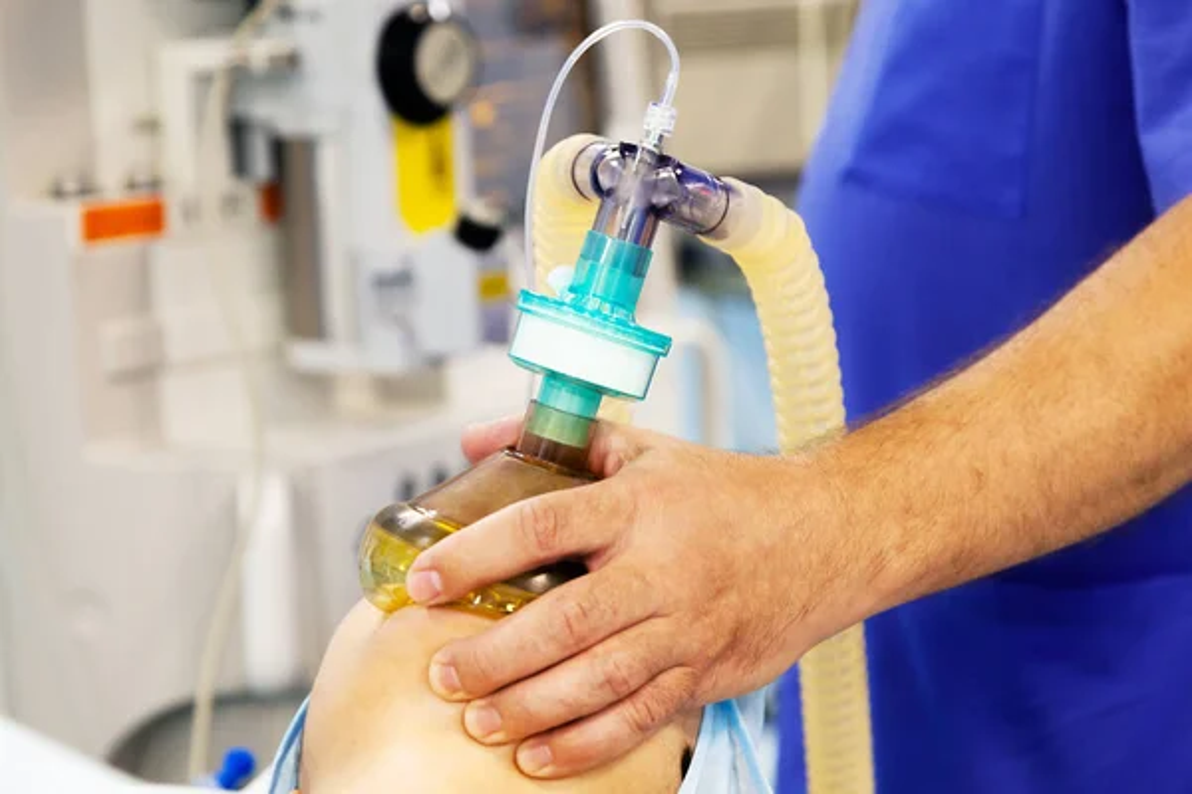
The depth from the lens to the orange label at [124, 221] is 197.1 cm.
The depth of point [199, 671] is 199.4 cm.
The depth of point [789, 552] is 103.1 cm.
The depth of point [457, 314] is 202.9 cm.
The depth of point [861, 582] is 105.8 cm.
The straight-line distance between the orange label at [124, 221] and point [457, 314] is 26.3 cm.
